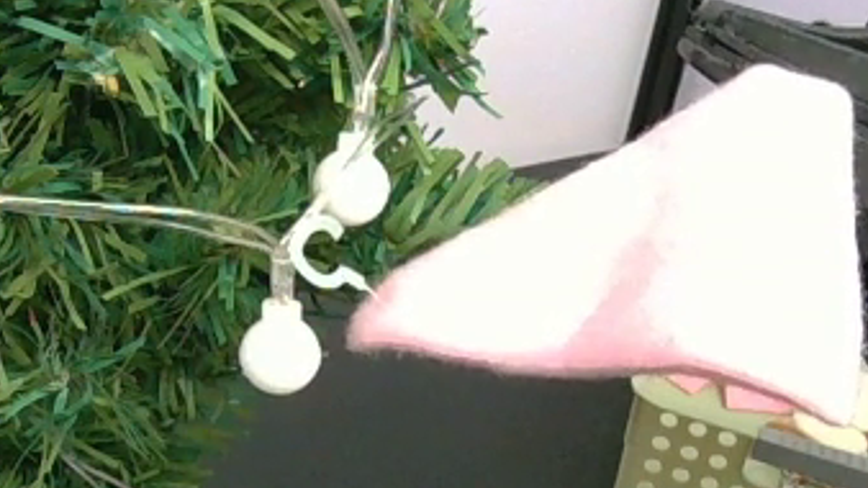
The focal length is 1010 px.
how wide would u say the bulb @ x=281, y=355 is My estimate is 1.5cm.
